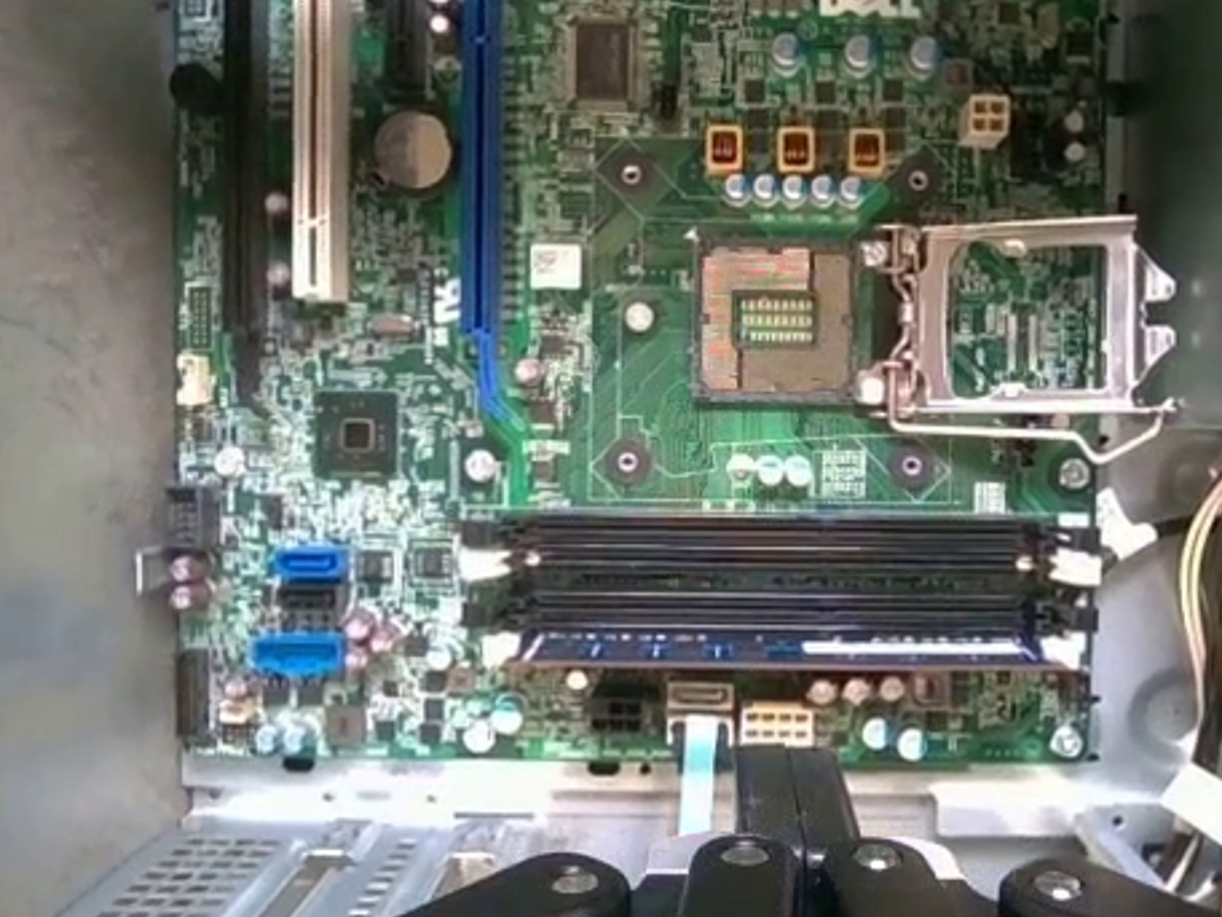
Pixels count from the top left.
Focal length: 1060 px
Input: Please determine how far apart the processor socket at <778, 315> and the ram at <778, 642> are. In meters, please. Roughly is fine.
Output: 0.09 m.
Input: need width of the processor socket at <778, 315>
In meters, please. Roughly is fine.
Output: 0.04 m.
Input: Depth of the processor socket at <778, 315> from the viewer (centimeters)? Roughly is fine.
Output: 28 cm.
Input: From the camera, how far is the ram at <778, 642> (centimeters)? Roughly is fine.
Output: 27 cm.
